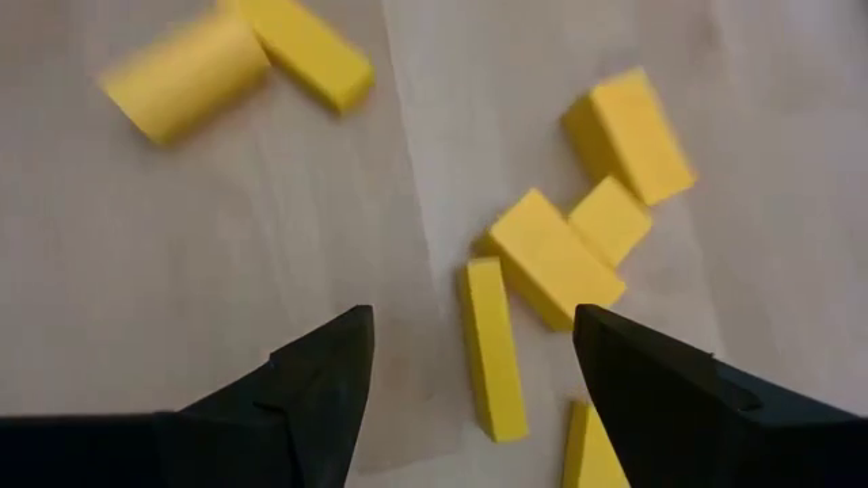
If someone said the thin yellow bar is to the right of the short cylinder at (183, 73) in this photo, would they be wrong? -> No.
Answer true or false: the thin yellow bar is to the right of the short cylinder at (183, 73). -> True.
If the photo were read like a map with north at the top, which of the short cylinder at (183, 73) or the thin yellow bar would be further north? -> The short cylinder.
